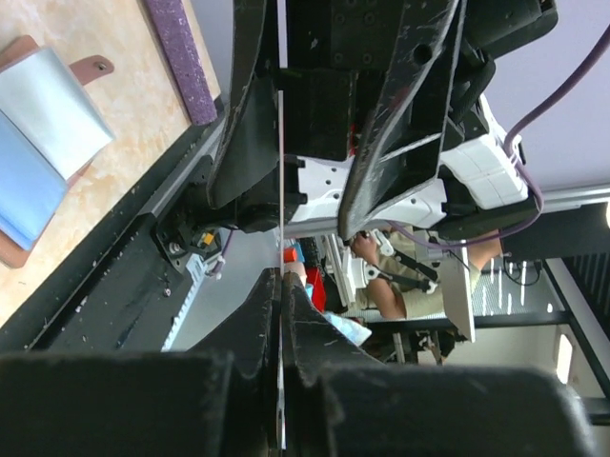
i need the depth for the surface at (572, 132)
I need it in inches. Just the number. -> 29.6
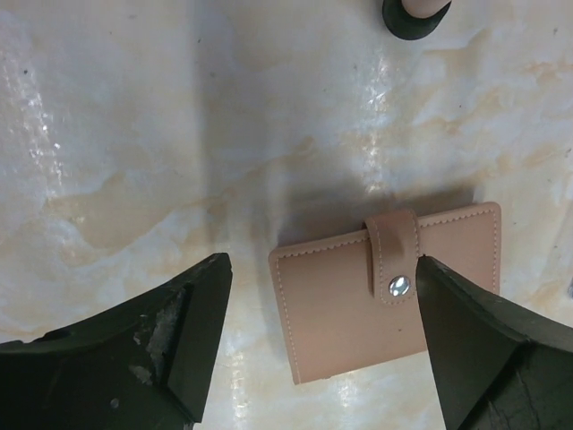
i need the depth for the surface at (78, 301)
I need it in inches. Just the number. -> 6.5
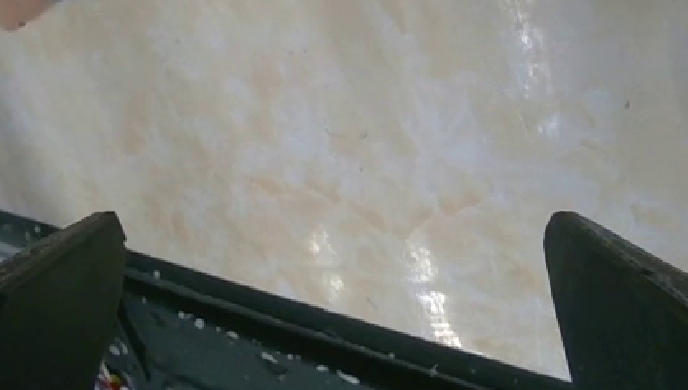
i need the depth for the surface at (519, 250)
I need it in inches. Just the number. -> 9.3
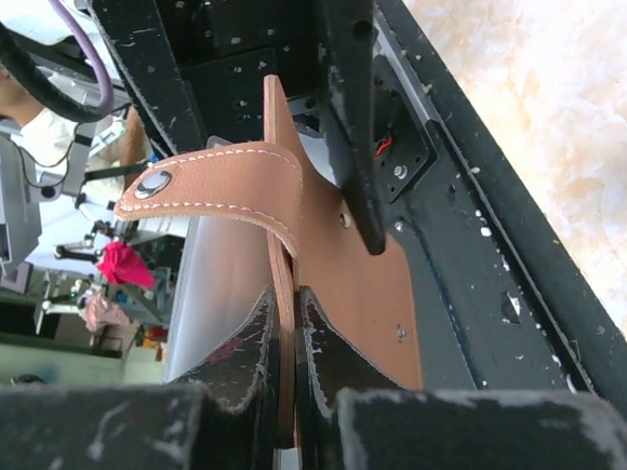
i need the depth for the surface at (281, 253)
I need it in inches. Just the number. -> 4.6
